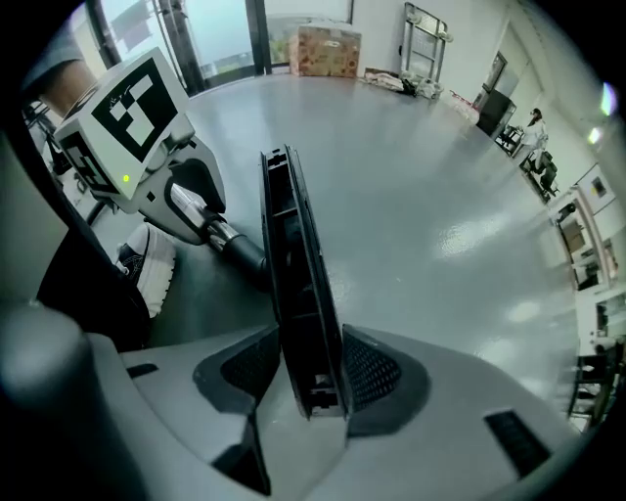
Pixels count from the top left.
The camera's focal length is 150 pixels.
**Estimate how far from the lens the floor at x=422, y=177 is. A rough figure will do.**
It's about 26 centimeters away.

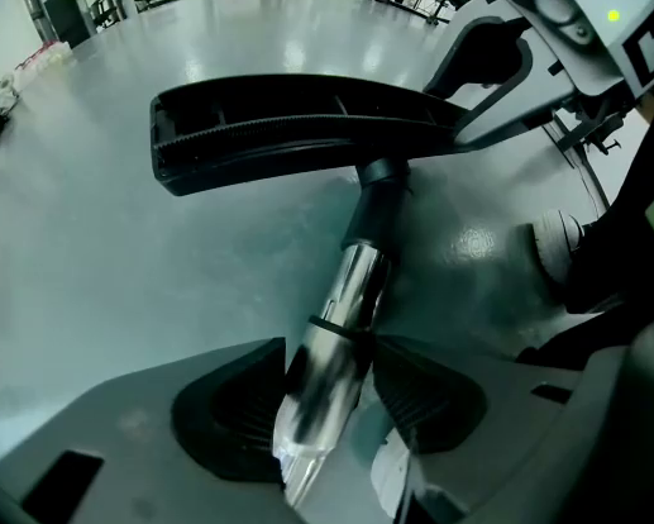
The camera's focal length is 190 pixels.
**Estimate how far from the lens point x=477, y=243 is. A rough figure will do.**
It's about 18 centimeters away.

